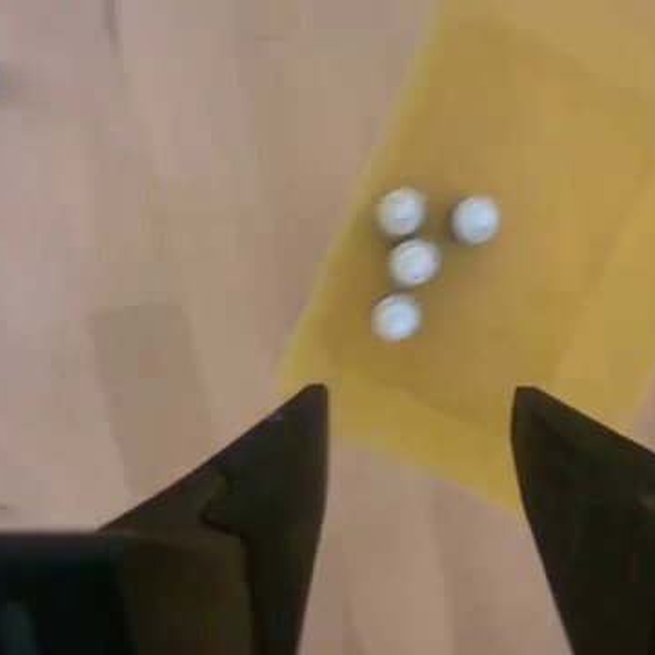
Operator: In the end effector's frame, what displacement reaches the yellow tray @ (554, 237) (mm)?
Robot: right: 71 / up: 1 / forward: 166
